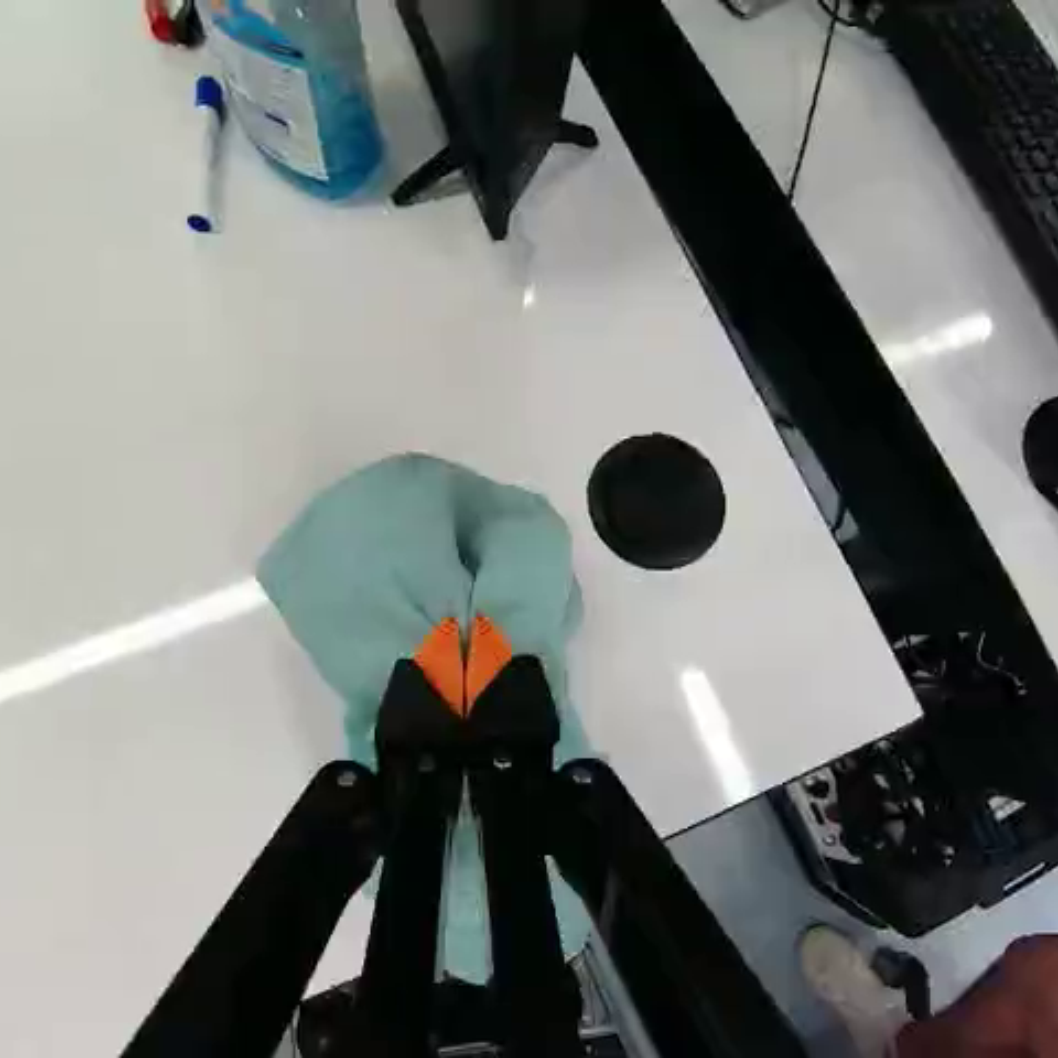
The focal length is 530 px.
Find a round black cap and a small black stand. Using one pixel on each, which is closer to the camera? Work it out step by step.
Round black cap: pixel (660, 499), depth ≈ 33.7 cm
Small black stand: pixel (497, 91), depth ≈ 24.4 cm
Comparison: 24.4 < 33.7
Closer to the camera: small black stand
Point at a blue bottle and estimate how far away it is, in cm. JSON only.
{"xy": [298, 100], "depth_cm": 29.9}
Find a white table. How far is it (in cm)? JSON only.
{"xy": [47, 441], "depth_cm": 34.2}
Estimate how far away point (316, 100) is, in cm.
29.9
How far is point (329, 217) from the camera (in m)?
0.37
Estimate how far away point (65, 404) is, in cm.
34.6
